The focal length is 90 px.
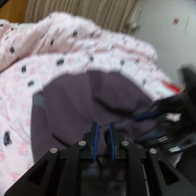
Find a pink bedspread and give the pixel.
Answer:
[11,90]

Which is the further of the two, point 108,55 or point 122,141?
point 108,55

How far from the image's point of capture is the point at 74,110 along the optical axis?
0.128 metres

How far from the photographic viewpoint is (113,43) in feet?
1.678

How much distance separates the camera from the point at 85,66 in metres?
0.324

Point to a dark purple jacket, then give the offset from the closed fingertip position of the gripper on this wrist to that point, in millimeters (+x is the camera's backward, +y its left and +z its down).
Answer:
[74,105], offset (-1, 39, -29)

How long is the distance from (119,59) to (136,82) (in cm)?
14.9

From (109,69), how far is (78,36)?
8.58 inches

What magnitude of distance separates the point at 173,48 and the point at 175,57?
0.557ft

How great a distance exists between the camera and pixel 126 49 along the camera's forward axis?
52.3cm

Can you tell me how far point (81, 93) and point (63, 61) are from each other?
8.86 inches

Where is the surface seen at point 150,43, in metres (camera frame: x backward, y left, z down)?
(-1.358, -1.000, -1.074)

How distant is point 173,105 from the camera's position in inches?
5.52

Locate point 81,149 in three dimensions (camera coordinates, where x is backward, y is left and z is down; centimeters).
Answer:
(-6.5, 1.4, 4.1)

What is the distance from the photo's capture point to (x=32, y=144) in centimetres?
10.3

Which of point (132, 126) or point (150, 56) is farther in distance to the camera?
point (150, 56)

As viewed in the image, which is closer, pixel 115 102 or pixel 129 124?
pixel 129 124

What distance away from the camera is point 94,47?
39.3 cm

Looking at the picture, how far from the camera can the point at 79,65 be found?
316 millimetres
